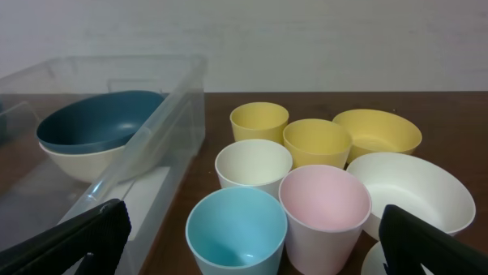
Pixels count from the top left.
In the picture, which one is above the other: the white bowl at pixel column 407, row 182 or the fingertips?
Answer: The white bowl at pixel column 407, row 182.
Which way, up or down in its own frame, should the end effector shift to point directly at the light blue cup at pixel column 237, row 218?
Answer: Down.
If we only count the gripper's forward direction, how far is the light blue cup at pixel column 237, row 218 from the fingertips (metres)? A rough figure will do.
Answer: 0.12 m.
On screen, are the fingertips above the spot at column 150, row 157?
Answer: No.
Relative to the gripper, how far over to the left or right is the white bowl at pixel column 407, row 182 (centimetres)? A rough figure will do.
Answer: 19 cm to the right.
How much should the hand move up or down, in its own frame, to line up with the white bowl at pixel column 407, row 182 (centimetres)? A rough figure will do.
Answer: 12 cm down.
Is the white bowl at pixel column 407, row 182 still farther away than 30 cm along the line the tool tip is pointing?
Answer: No.
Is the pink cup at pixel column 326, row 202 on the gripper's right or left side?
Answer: Right.
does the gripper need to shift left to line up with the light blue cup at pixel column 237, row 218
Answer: Yes.
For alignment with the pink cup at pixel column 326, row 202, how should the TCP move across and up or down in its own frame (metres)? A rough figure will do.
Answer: 0.07 m to the right; 0.10 m down.
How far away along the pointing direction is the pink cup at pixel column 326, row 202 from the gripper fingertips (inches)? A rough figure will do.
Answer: 5 in.
